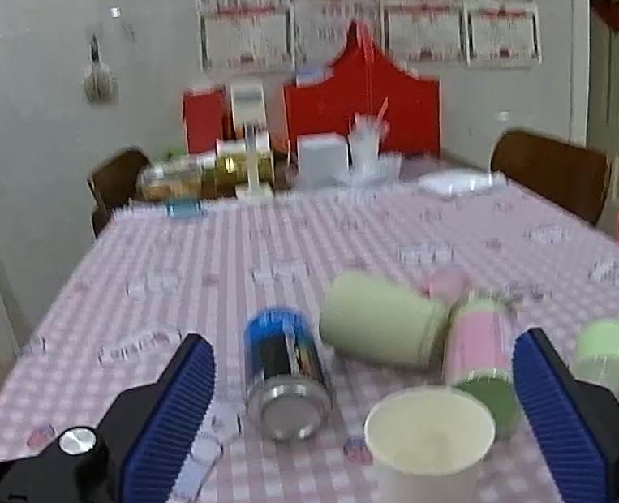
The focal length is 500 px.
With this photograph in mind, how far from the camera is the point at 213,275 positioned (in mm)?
688

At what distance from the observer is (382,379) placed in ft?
1.488

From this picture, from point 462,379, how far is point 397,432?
77mm

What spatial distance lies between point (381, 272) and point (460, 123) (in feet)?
3.417

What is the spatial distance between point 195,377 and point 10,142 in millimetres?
1593

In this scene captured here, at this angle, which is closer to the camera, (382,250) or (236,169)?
(382,250)

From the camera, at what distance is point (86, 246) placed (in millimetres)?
1516

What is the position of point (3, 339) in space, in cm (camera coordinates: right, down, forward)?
(-109.1, 33.1, 152.3)

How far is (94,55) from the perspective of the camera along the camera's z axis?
4.284ft

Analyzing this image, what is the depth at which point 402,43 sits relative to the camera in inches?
55.46

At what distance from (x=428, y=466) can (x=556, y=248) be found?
494mm

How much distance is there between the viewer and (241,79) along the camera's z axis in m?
1.394

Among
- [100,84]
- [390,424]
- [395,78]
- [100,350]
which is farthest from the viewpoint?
[100,84]

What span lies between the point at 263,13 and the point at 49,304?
1.186m

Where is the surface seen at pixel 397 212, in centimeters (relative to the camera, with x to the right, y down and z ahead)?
(15.9, -7.0, 88.9)

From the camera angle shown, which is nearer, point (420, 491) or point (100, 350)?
point (420, 491)

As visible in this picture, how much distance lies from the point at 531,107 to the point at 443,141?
351 mm

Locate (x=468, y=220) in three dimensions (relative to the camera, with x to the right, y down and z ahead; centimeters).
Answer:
(27.1, -5.1, 82.5)

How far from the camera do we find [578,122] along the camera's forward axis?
1573mm

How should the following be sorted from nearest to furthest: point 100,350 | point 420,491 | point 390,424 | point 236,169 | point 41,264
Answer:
point 420,491
point 390,424
point 100,350
point 236,169
point 41,264

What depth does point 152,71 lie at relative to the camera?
53.17 inches

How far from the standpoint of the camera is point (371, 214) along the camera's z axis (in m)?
0.877

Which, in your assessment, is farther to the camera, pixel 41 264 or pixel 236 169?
pixel 41 264
